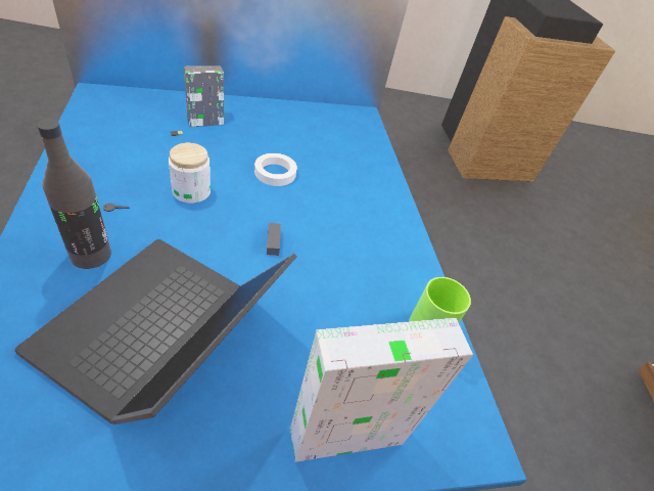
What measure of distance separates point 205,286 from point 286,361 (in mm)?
222

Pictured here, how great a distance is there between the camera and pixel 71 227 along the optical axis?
0.786 metres

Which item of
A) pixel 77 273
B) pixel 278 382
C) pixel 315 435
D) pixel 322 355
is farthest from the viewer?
pixel 77 273

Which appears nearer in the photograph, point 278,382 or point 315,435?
point 315,435

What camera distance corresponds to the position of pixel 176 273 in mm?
879

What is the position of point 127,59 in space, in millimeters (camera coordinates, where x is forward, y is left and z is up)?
(1289, 585, 543)

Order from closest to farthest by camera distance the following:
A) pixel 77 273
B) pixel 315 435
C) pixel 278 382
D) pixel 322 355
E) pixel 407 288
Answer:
pixel 322 355
pixel 315 435
pixel 278 382
pixel 77 273
pixel 407 288

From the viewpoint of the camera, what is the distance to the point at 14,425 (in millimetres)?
657

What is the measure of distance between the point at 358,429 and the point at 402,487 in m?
0.145

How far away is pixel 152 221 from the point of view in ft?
3.225

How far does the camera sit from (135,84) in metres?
1.345

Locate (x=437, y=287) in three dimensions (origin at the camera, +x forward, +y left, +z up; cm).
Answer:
(87.8, -22.1, -8.5)

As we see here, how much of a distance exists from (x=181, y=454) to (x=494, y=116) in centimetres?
225.0

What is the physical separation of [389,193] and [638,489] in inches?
53.75

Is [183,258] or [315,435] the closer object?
[315,435]

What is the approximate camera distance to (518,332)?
6.227ft

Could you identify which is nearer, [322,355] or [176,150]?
[322,355]

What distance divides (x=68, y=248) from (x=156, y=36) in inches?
28.90

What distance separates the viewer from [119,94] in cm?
130.9

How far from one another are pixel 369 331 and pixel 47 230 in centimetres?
75.9

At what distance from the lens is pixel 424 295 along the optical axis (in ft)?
2.731

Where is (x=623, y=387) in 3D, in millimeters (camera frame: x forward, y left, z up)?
(1794, -1210, -577)

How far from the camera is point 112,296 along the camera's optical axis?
82.2 cm
